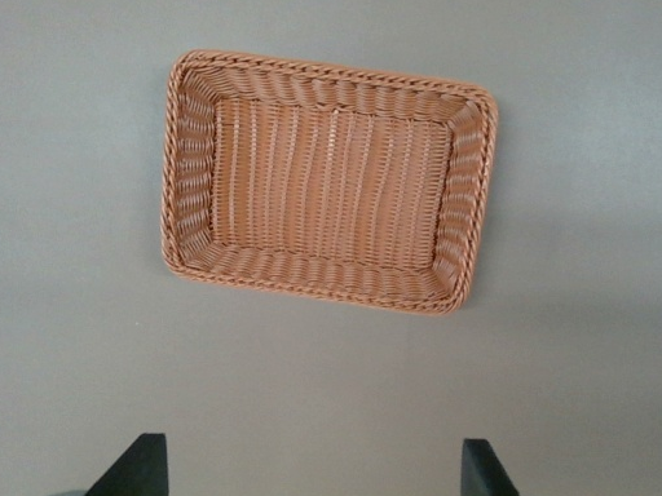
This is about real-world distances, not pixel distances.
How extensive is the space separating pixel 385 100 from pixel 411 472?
17.84 inches

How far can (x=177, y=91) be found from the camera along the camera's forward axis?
528mm

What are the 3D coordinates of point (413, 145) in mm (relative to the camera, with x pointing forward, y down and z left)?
(567, -115, -92)

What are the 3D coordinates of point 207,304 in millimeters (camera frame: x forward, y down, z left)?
(613, 69, 150)

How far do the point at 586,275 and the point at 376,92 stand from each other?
0.32 meters

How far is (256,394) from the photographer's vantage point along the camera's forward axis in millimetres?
624

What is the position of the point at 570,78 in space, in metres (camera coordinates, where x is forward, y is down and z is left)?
(0.540, -0.183, -0.259)

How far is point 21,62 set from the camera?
0.59 m

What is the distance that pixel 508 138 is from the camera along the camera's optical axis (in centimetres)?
55.5

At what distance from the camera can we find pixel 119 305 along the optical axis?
623 mm

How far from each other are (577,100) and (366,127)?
231mm

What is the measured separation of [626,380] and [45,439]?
0.75m

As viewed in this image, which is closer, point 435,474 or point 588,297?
point 588,297

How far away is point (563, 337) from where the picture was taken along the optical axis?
0.58 m

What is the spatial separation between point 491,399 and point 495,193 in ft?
0.82

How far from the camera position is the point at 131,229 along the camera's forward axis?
60.7cm

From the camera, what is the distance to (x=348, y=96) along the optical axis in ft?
1.78

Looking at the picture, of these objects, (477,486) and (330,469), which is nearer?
(477,486)

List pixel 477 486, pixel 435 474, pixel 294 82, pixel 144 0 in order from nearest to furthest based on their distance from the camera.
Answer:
pixel 477 486 → pixel 294 82 → pixel 144 0 → pixel 435 474

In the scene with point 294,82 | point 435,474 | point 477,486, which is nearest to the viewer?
point 477,486

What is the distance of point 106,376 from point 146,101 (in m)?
0.34

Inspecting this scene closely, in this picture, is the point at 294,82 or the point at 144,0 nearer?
the point at 294,82

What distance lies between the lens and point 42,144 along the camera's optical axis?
60.2 centimetres
